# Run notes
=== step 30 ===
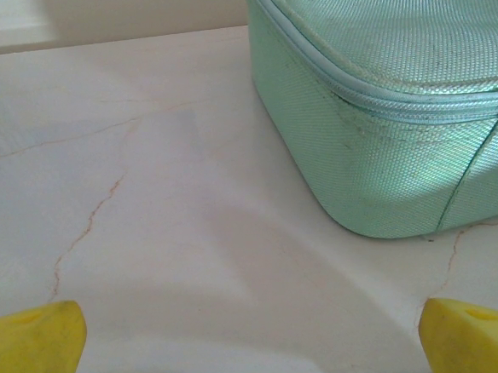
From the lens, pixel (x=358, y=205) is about 6.6 inches away.
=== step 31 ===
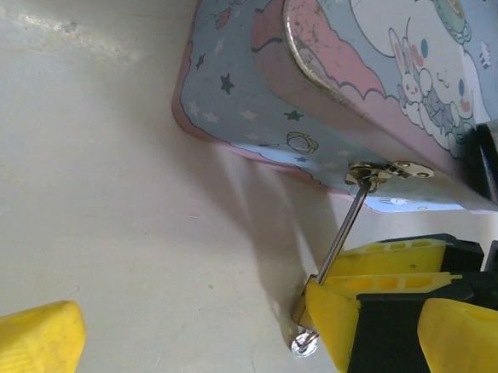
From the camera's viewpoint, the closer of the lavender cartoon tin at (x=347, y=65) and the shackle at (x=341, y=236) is the lavender cartoon tin.
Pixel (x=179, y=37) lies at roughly 6.0 inches from the camera.
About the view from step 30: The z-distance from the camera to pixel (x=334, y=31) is 6.2 inches.
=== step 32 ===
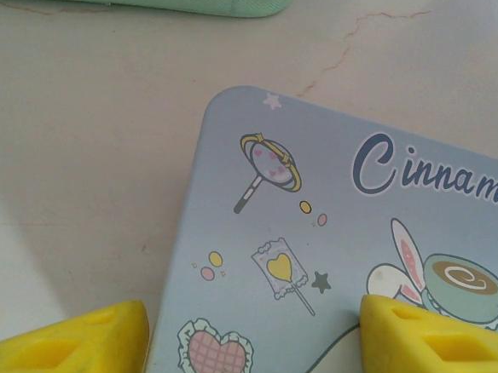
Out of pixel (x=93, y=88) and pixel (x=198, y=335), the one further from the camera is pixel (x=93, y=88).
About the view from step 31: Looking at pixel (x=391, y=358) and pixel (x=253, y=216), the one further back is pixel (x=253, y=216).
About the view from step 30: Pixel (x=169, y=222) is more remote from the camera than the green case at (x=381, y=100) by 2.9 inches.
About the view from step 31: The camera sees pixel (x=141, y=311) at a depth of 5.1 inches.
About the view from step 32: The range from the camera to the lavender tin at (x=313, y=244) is 3.8 inches.
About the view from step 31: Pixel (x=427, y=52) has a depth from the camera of 5.6 inches.
